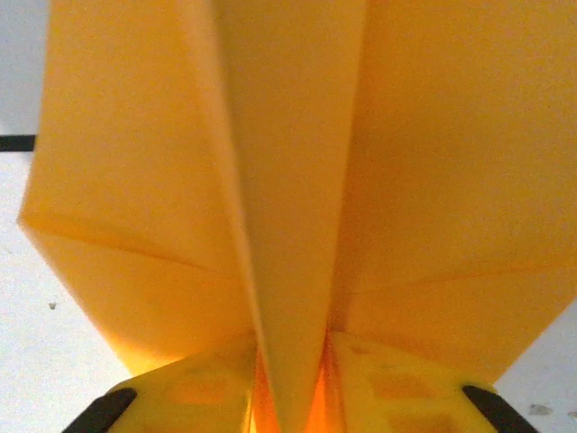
A straight line from the surface at (220,323) to the paper plane at (297,180) would be 41 mm long.
The distance between the camera and the paper plane at (297,180) comes out to 78 mm.
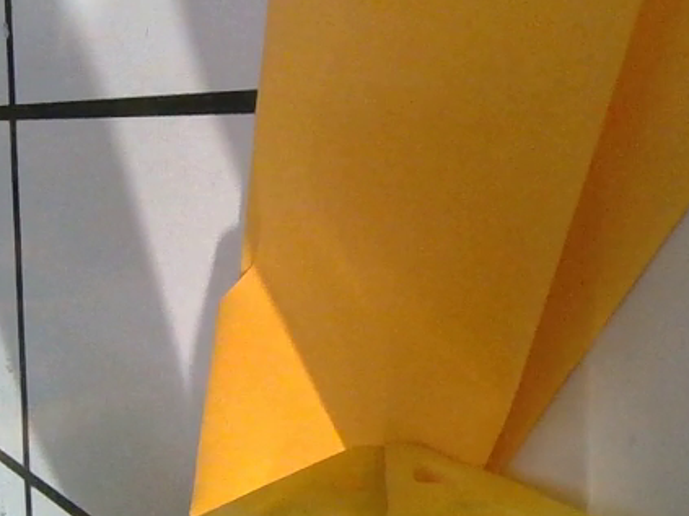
A straight line from the surface at (323,121) to the paper at (469,139) would be 25 mm long.
The distance between the camera and the paper at (469,139) comes out to 78 mm.
